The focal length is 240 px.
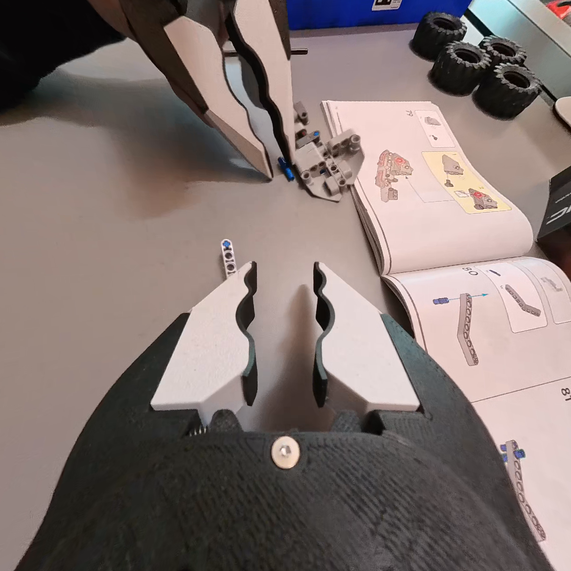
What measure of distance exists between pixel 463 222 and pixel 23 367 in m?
0.309

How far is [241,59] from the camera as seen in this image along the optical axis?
0.180 m

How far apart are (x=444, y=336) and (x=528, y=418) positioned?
0.072m

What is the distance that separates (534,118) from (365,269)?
304mm

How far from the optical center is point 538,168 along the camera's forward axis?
0.243 m

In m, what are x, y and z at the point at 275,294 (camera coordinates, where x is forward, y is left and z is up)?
(0.167, 0.007, -0.007)

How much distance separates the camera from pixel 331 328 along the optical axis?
8.6cm

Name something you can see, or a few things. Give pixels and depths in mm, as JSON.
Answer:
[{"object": "blue pin", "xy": [286, 169], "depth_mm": 205}, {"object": "open instruction booklet", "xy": [447, 216], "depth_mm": 191}]

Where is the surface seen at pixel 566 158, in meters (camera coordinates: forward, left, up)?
(0.253, -0.297, 0.134)

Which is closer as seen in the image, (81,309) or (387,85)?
(81,309)

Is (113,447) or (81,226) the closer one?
(113,447)

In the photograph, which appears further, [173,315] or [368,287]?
[368,287]

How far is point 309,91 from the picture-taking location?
25.4 centimetres

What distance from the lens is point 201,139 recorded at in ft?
0.700

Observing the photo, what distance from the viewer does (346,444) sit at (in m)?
0.051

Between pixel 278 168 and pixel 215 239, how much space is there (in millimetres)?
88

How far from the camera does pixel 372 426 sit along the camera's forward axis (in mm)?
64

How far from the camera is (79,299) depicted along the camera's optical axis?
0.500ft
